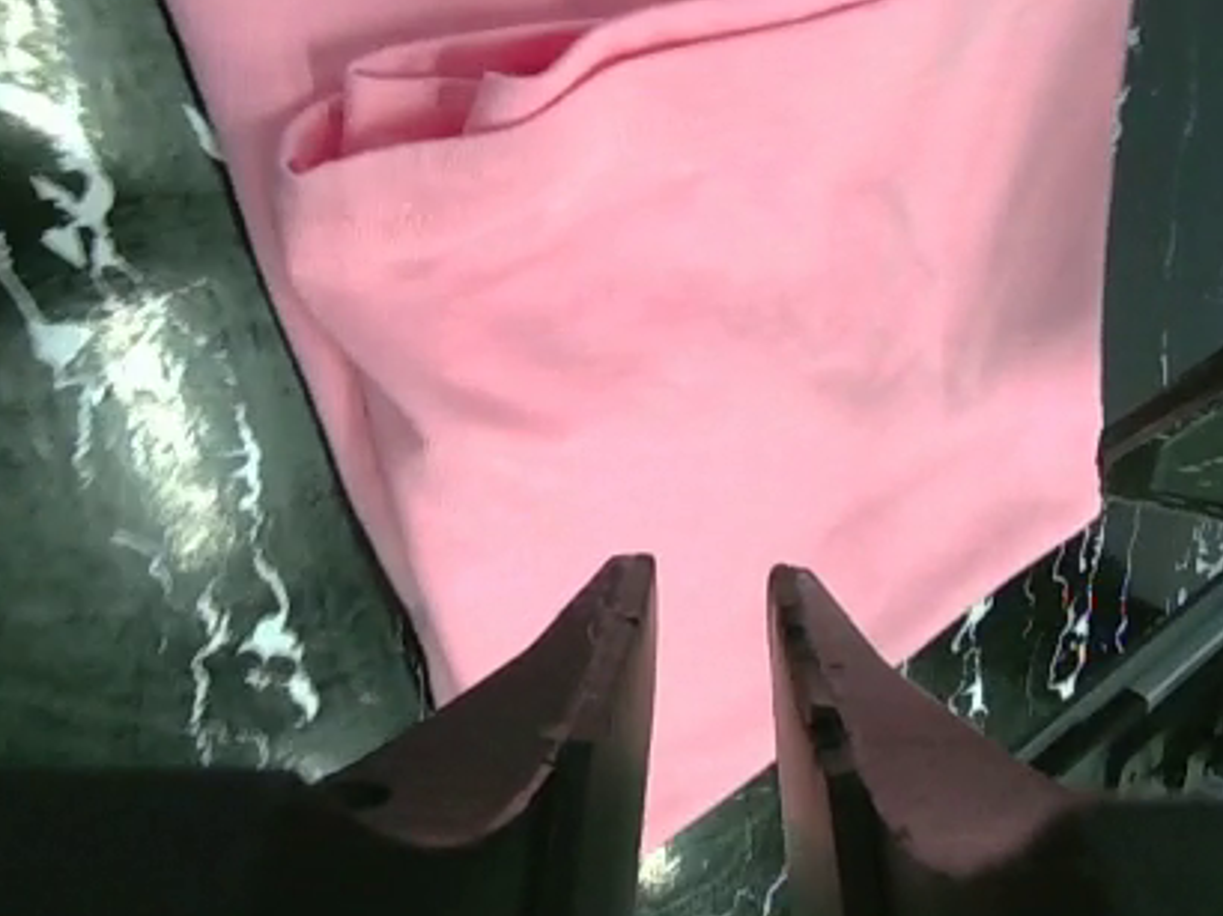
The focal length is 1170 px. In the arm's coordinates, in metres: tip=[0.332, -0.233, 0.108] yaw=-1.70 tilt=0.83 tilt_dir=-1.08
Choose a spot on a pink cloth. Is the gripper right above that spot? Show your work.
Pink cloth: pixel (657, 58)
Spot straight below the gripper: (417, 411)
Error right in the image ≈ 0.049 m
Error up in the image ≈ 0.056 m
Image right, in the arm's axes = (cos(yaw), sin(yaw)) = (cos(-1.70), sin(-1.70)) = (-0.129, -0.992)
Image up, in the arm's axes = (-sin(yaw), cos(yaw)) = (0.992, -0.129)
Move = error right × image right + error up × image up = 0.049 × (-0.129, -0.992) + 0.056 × (0.992, -0.129) = (0.049, -0.056) m
Target = tip + move = (0.332, -0.233) + (0.049, -0.056) = (0.381, -0.289) m
Distance to move = √(0.049² + (-0.056)²) = 0.074 m
Lined up (within 0.02 m)? 0.074 ≥ 0.02, so no
